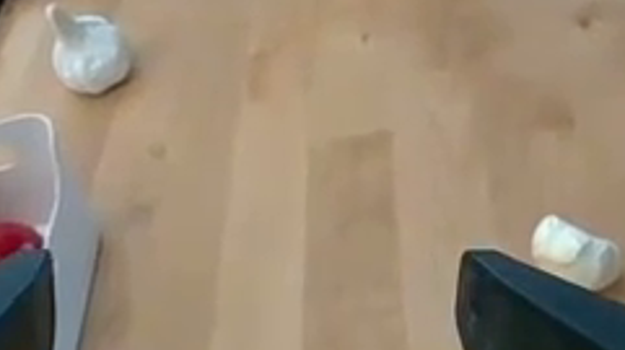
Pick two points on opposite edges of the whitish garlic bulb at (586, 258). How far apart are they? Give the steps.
Real size ≈ 3.8 cm
Edge pixels: (532, 235), (620, 273)
Size in pixels = sqrt((620 - 532)^2 + (273 - 235)^2) = 96 px
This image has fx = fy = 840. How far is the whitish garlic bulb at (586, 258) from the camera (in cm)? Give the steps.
Depth = focal length * real size / size in pixels = 840 * 3.8 / 96 = 33.2 cm
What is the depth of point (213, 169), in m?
0.510
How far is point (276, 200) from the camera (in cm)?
47.1
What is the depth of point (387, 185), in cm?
44.8
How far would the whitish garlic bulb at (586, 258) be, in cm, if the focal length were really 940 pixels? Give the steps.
Depth = focal length * real size / size in pixels = 940 * 3.8 / 96 = 37.2 cm
